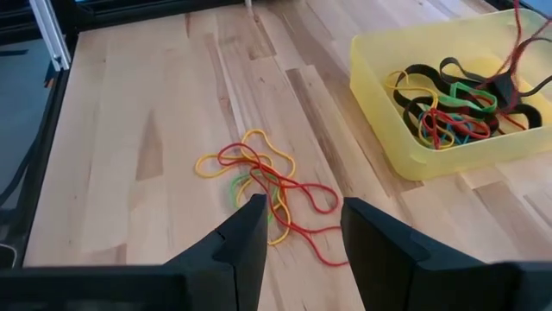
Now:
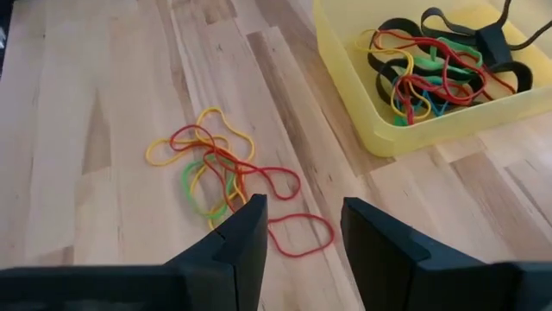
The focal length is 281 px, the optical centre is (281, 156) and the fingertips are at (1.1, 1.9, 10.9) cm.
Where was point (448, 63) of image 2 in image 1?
[468, 101]
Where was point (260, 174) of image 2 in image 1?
[301, 189]
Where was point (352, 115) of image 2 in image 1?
[382, 143]
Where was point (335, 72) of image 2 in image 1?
[368, 105]
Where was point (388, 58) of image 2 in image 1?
[414, 96]
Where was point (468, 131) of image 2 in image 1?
[489, 161]
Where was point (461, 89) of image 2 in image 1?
[478, 126]
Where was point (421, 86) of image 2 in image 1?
[445, 120]
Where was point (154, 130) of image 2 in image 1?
[203, 146]
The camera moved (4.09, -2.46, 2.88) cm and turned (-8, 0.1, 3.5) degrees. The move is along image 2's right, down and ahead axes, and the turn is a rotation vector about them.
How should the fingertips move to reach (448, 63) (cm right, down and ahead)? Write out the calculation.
Match in image 1: (468, 101)
Lens distortion: small
Without the rotation = (468, 101) rotated by (8, -0.1, -3.5) degrees = (470, 47)
Disparity in x = 470 - 448 = 22 px
Pixels from centre = 470 - 281 = 189 px
Depth = (focal length · move right - pixels from centre · move ahead) / disparity = (281 · 4.09 - 189 · 2.88) / 22 = (1149.29 - 544.32) / 22 = 604.97 / 22 = 27.5 cm
Right of the camera ≈ 16.6 cm
Down from the camera ≈ -9.2 cm
Offset = (right, down, depth) - fingertips = (16.6, -9.2, 27.5) - (1.1, 1.9, 10.9) = (15.5, -11.1, 16.6) cm
Would closing now pinch that exact spot? no
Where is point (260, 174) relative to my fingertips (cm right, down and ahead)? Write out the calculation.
Match in image 1: (301, 189)
Lens distortion: small
Without the rotation = (301, 189) rotated by (8, -0.1, -3.5) degrees = (301, 148)
Disparity in x = 301 - 260 = 41 px
Pixels from centre = 301 - 281 = 20 px
Depth = (focal length · move right - pixels from centre · move ahead) / disparity = (281 · 4.09 - 20 · 2.88) / 41 = (1149.29 - 57.6) / 41 = 1091.69 / 41 = 26.6 cm
Right of the camera = (x - centre x) · depth / focal length = (260 - 281) · 26.6 / 281 = -2.0 cm
Down from the camera = (y - centre y) · depth / focal length = (174 - 156) · 26.6 / 281 = 1.7 cm
Offset = (right, down, depth) - fingertips = (-2.0, 1.7, 26.6) - (1.1, 1.9, 10.9) = (-3.1, -0.2, 15.7) cm
Would closing now pinch that exact spot? no
